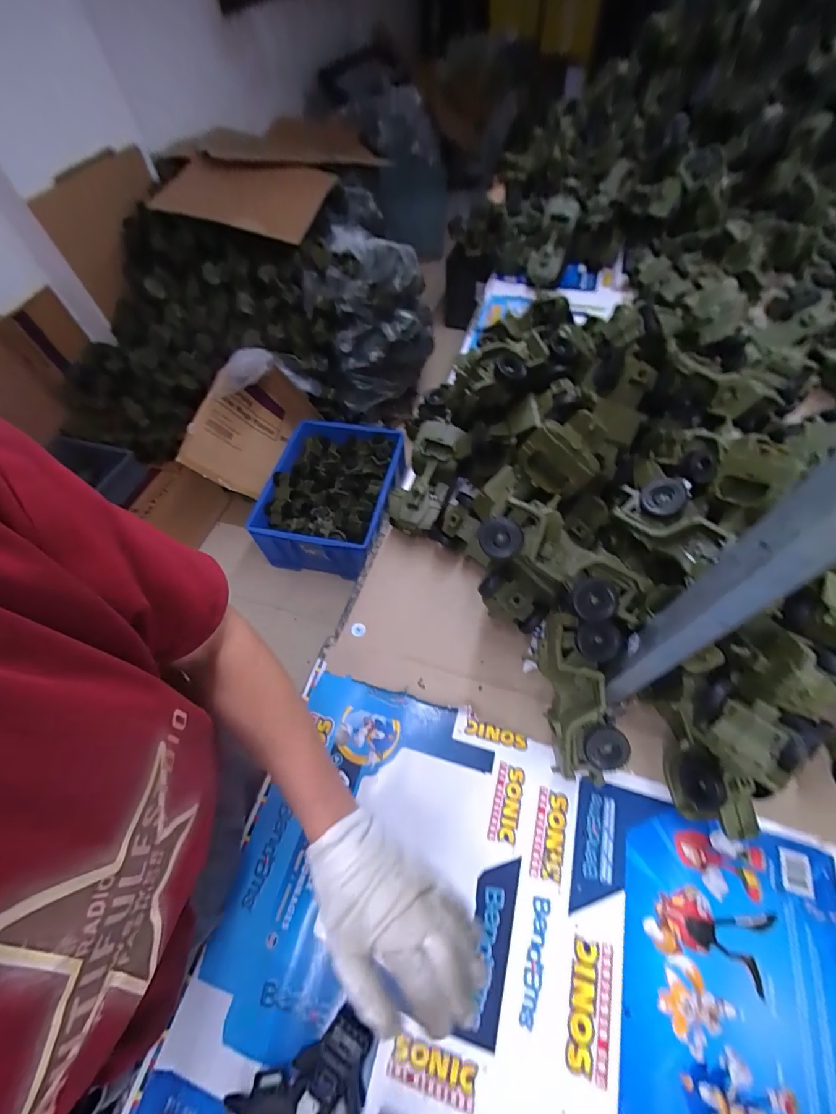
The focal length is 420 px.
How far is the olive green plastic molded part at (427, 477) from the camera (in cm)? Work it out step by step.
Edges: (452, 424), (403, 531)
True size: about 18.9 cm
Size in pixels = sqrt((452 - 403)^2 + (531 - 424)^2) = 118 px
Distance from the camera = focal length * true size / size in pixels = 420 * 18.9 / 118 = 67.3 cm
